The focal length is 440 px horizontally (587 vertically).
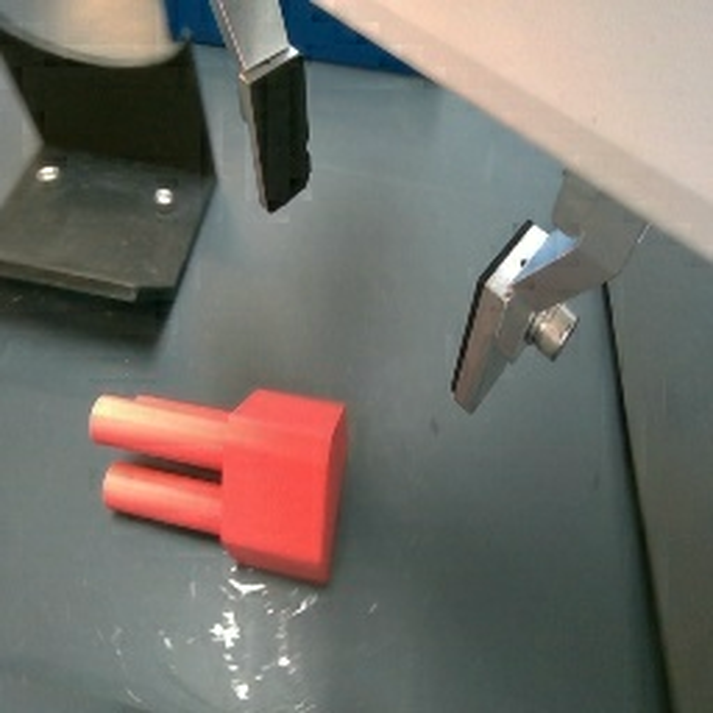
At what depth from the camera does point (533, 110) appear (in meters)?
0.068

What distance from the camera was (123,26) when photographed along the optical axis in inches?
14.19

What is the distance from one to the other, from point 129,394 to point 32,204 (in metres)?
0.123

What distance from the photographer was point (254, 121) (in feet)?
0.475

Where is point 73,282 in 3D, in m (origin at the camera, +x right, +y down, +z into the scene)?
(-0.132, -0.027, 0.206)

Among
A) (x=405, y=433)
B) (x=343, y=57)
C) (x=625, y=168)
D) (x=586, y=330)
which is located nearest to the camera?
(x=625, y=168)

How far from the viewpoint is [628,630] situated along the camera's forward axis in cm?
18.7

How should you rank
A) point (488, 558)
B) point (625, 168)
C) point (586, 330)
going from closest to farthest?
point (625, 168), point (488, 558), point (586, 330)

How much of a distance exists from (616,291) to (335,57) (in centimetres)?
24.5

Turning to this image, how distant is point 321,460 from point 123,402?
0.286ft

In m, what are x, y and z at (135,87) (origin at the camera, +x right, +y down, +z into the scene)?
(-0.122, -0.115, 0.246)

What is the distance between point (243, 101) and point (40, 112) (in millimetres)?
207

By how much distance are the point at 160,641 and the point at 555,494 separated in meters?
0.186

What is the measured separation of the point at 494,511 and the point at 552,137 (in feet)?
0.541

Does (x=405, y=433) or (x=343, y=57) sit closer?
(x=405, y=433)

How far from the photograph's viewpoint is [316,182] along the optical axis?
29.3 centimetres

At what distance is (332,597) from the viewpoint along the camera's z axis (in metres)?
0.188

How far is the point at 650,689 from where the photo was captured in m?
0.178

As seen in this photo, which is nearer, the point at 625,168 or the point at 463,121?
the point at 625,168

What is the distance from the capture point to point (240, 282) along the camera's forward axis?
25.6 cm

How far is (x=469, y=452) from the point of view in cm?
21.8

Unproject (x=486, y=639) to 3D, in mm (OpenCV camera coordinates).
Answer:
(59, 90, 184)
